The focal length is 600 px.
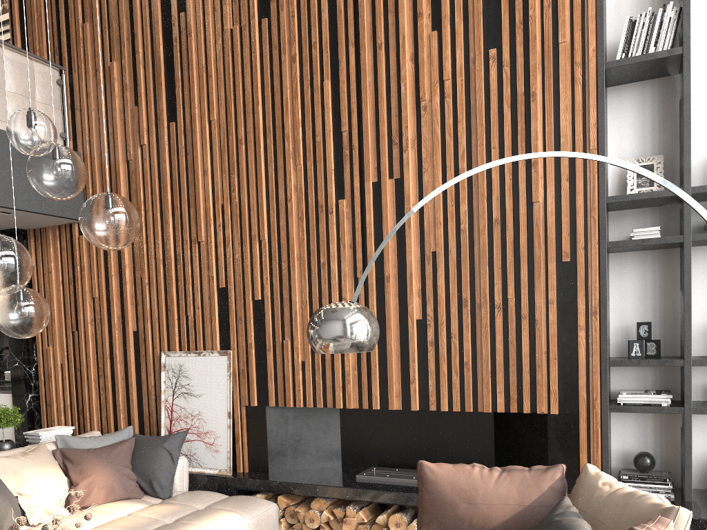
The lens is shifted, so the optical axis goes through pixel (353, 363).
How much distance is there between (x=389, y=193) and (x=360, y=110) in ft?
2.11

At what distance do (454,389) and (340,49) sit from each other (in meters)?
2.53

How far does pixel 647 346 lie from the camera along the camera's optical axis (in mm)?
3879

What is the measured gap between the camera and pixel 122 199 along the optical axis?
2483mm

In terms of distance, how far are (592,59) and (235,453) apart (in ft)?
12.3

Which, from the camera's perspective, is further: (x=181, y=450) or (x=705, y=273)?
(x=181, y=450)

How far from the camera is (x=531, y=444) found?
4.06m

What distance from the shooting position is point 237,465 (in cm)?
491

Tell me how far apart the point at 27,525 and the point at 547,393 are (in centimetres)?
349

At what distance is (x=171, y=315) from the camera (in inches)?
200

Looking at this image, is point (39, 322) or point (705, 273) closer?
point (39, 322)

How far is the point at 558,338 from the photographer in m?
3.81

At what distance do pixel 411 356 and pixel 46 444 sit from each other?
9.38 ft

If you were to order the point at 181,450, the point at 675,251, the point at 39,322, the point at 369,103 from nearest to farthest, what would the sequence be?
the point at 39,322, the point at 675,251, the point at 369,103, the point at 181,450

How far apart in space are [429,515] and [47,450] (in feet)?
9.69

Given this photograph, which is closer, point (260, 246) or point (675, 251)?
point (675, 251)

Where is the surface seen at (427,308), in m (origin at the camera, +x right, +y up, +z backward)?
(0.50, 0.38, -4.14)

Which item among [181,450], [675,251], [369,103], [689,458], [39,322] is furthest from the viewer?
[181,450]

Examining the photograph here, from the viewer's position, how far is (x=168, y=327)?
16.9 ft

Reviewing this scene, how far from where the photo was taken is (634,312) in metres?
4.05

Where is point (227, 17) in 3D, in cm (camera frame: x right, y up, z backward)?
(-97, 266, -464)

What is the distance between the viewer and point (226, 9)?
15.2 feet

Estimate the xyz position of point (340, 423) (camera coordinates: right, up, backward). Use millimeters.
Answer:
(-106, -498, -5009)
